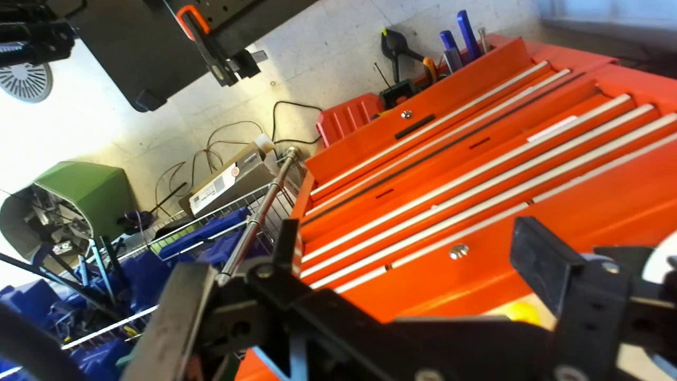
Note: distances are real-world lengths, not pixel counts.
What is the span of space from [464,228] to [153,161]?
4.421ft

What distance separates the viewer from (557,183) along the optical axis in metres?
0.424

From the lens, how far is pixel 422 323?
0.098 meters

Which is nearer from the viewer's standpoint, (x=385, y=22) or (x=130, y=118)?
(x=385, y=22)

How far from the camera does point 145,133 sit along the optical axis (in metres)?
1.437

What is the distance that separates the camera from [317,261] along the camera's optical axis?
0.609 meters

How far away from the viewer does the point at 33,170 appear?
5.011 feet

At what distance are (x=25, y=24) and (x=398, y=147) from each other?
2.039 feet

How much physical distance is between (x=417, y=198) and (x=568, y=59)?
1.250ft

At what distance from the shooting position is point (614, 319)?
8.8 cm

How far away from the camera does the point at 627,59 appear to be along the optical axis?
80.4 cm

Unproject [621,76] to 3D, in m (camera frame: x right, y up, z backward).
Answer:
(0.391, 0.159, -0.538)

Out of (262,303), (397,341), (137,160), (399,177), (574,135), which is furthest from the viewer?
(137,160)

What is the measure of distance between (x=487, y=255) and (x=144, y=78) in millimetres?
517

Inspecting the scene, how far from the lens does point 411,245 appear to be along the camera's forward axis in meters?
0.491

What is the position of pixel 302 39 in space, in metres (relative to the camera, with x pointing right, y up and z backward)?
(-0.117, 0.486, -1.243)

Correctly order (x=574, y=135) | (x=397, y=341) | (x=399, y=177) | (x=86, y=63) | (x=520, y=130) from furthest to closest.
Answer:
(x=86, y=63), (x=399, y=177), (x=520, y=130), (x=574, y=135), (x=397, y=341)

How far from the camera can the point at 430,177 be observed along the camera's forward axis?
642mm

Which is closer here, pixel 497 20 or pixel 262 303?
pixel 262 303

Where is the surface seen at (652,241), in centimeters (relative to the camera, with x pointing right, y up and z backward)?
(27.0, -4.3, -33.5)

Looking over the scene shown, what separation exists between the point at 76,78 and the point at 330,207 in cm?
117.9

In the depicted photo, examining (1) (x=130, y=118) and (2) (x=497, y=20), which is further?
(1) (x=130, y=118)

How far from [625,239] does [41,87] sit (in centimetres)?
172.5
